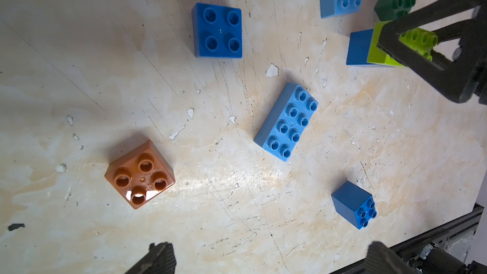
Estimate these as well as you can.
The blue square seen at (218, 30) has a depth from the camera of 14 cm.
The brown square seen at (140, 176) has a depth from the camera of 14 cm.
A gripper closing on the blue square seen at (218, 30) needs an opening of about 3 cm.
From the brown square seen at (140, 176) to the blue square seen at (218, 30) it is 11 cm.
